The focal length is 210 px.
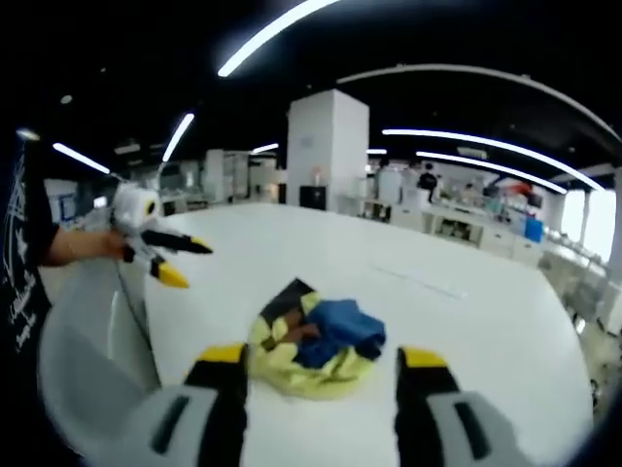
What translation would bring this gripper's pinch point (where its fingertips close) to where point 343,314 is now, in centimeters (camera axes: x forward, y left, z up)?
(15.8, -2.6, -3.5)

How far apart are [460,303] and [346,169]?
3.080 meters

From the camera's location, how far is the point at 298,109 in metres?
2.962

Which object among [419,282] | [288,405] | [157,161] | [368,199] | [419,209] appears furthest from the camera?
[157,161]

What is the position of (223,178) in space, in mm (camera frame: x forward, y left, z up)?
(5204, 2731, 2121)

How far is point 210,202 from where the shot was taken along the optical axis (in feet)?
16.050

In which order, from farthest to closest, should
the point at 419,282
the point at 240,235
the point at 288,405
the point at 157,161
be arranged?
the point at 157,161 → the point at 240,235 → the point at 419,282 → the point at 288,405

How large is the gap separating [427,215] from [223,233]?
2.471 metres

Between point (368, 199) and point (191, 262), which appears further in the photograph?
point (368, 199)

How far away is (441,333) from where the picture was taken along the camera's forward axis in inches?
11.90

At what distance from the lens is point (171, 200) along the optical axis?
13.313ft

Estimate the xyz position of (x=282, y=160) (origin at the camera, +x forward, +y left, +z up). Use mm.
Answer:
(3557, 668, 1734)

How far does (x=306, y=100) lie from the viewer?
9.227ft

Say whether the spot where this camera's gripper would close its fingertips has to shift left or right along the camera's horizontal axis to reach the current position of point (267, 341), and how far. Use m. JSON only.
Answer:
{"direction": "left", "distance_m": 0.070}

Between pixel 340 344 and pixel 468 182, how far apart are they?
21.199ft

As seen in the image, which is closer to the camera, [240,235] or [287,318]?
[287,318]

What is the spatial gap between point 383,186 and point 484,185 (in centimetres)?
413.9

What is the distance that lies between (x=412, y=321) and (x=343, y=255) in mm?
354

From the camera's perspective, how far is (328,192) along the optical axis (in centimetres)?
294.5

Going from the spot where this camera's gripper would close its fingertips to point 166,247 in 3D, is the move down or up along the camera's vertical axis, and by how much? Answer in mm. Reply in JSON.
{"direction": "up", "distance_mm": 63}

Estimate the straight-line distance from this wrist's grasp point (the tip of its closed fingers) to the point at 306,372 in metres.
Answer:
0.125

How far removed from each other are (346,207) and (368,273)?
110.30 inches

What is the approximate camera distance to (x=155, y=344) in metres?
0.236

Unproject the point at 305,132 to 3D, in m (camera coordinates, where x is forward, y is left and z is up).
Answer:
(2.993, 0.201, 1.978)

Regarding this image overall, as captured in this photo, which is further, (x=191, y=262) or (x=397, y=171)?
(x=397, y=171)

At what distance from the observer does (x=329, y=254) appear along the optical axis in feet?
2.185

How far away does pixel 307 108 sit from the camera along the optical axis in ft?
9.362
